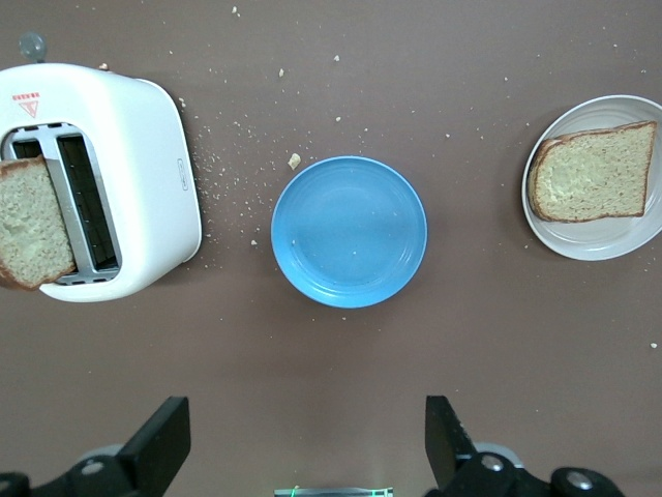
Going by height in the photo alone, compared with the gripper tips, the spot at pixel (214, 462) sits lower.
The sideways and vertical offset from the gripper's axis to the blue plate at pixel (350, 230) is 0.030 metres to the right and 0.060 metres up.
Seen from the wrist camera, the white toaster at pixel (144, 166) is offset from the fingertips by 0.177 metres to the left.
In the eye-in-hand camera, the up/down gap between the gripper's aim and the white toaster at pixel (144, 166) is 0.127 metres up.
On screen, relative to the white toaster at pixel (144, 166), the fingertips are lower.
